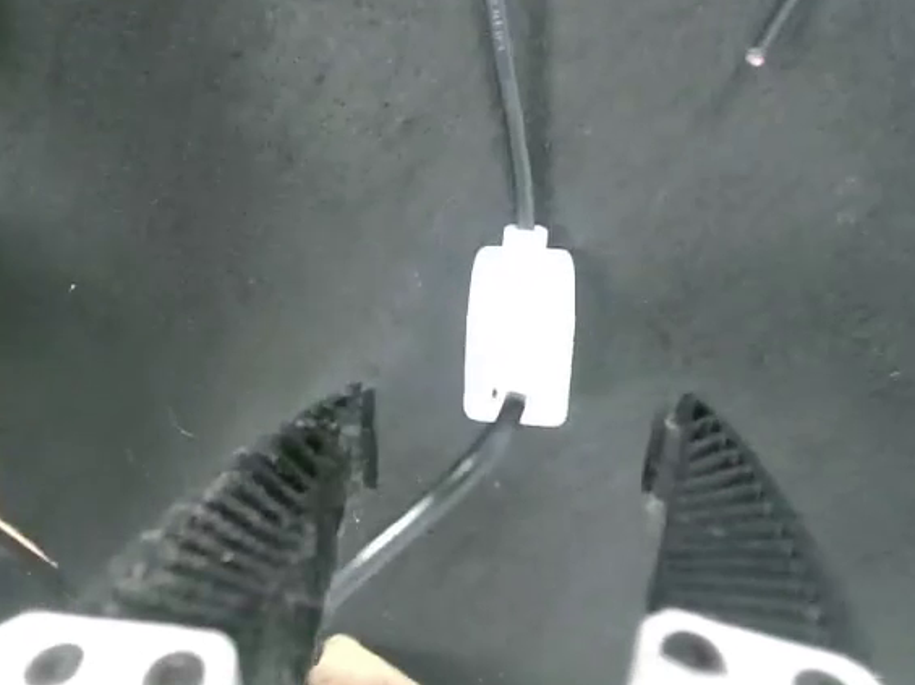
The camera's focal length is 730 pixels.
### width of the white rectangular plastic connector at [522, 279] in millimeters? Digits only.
31

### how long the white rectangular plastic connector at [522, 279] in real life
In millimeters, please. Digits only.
46

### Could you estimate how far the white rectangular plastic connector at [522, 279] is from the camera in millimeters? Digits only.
206

